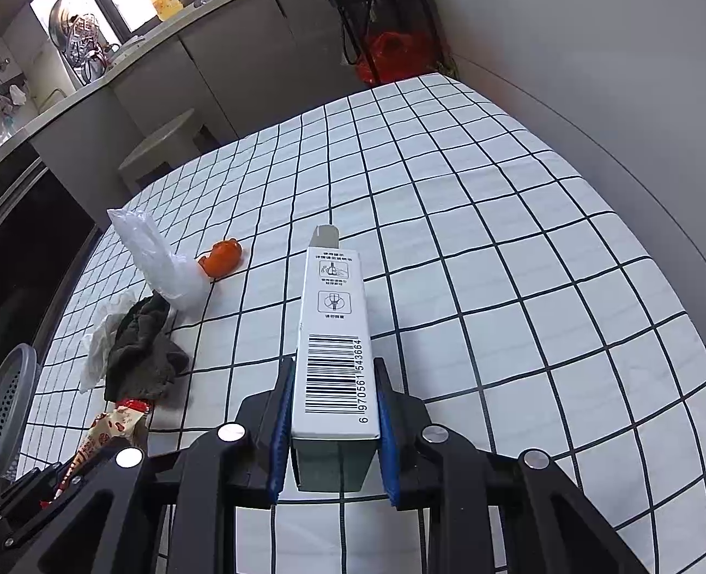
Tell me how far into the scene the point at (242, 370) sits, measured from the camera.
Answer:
216 mm.
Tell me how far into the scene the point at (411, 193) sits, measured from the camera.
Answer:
275 mm.
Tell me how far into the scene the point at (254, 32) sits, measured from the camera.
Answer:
844 mm.
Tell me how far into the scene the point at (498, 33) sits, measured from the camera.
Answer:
399 mm.
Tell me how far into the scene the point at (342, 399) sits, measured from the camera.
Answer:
93 mm.
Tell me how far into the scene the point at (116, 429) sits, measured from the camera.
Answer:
161 mm.
